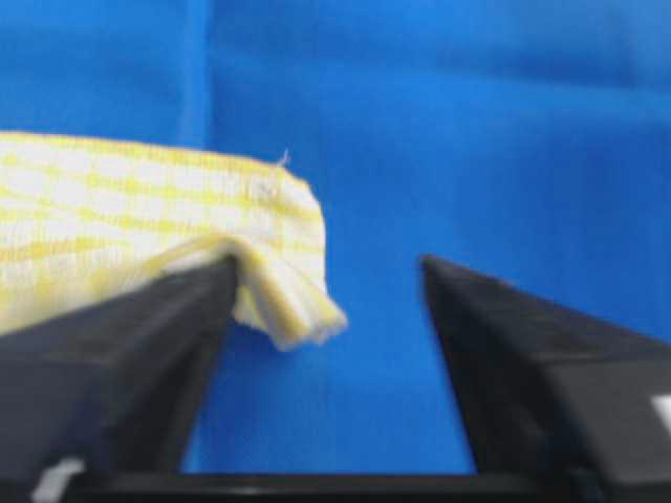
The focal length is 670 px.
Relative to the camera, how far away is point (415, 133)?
10.63 inches

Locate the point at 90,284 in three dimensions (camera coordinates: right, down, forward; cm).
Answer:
(-7.3, 1.2, 21.0)

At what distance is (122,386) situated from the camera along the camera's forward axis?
9.0 cm

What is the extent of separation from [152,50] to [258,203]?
7.8cm

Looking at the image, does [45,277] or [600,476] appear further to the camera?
[45,277]

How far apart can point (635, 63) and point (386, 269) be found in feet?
0.557

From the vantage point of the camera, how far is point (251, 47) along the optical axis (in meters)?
0.267

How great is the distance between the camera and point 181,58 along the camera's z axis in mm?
258

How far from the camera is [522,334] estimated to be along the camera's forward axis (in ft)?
0.348

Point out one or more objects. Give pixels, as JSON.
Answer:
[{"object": "towel", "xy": [278, 304]}]

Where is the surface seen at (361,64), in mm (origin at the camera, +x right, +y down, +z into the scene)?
(16, -76, 276)

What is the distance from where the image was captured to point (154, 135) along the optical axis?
0.244 metres

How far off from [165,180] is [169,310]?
0.129 metres

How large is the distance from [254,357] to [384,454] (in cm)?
5.4

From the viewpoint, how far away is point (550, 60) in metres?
0.301

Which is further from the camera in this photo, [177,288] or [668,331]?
[668,331]

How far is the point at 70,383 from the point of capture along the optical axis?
0.089 metres

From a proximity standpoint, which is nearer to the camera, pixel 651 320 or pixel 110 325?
pixel 110 325
